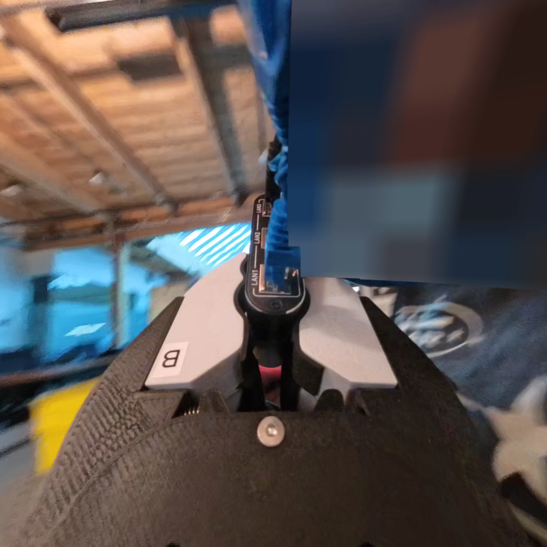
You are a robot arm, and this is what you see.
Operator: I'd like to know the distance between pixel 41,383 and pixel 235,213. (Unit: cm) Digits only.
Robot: 361.0
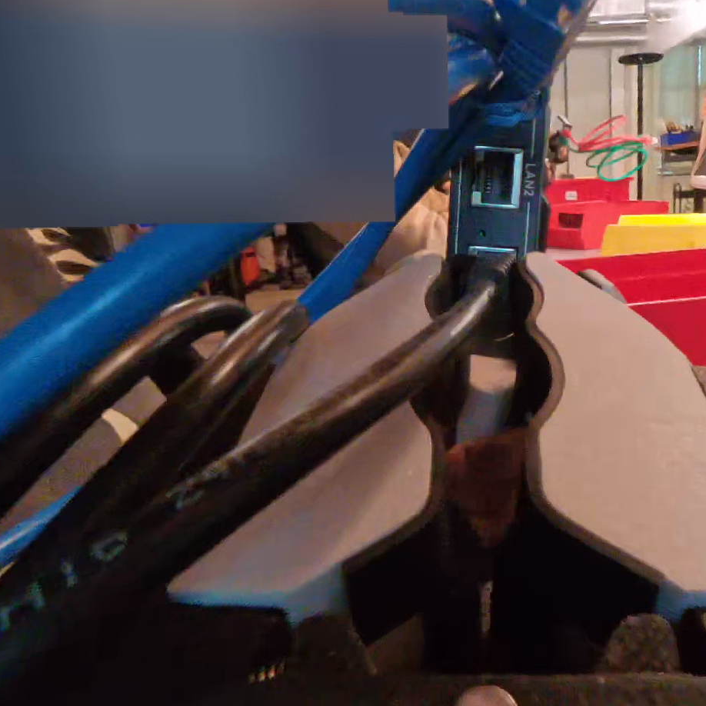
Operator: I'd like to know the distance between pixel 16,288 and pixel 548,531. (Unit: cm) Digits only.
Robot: 27.0
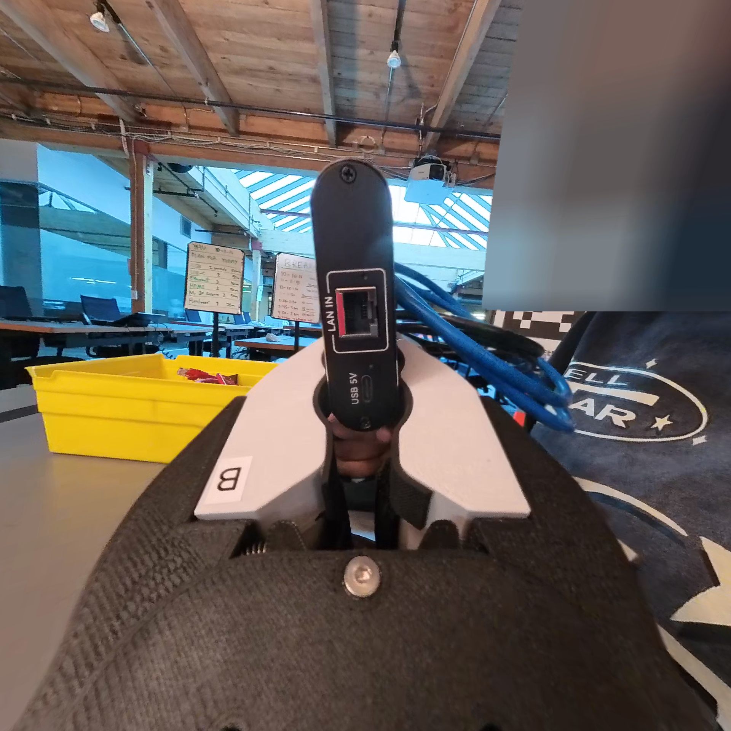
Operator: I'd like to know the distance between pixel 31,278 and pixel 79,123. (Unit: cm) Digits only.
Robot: 207.5
